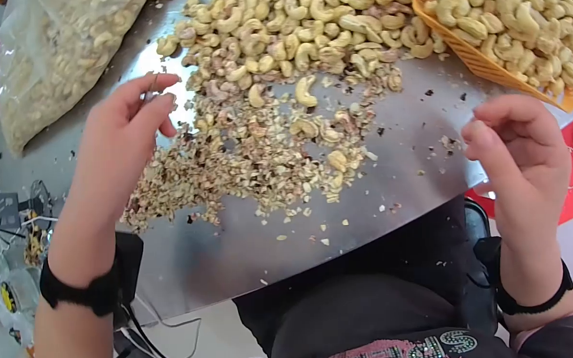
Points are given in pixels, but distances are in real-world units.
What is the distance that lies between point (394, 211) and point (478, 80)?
0.493ft

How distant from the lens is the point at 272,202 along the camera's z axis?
0.911ft

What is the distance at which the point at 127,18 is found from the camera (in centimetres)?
27.6

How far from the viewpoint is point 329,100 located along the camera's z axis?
0.258 meters

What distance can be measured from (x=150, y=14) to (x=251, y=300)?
42.2cm

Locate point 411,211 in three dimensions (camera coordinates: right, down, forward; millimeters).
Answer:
(113, 31, 251)

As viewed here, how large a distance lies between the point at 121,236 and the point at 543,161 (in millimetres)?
334

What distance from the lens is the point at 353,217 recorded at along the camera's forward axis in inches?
10.39

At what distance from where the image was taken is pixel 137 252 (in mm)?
257

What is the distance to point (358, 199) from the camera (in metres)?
0.262

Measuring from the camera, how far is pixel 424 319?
0.292 metres

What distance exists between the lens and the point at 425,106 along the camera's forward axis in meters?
0.238

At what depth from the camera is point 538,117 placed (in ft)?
0.383

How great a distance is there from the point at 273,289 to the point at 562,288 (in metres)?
0.358

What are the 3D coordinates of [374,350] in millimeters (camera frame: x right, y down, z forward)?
(77, 165, 236)

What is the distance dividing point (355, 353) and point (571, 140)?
0.543 m

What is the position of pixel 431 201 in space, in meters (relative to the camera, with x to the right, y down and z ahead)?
(0.131, 0.022, 0.246)
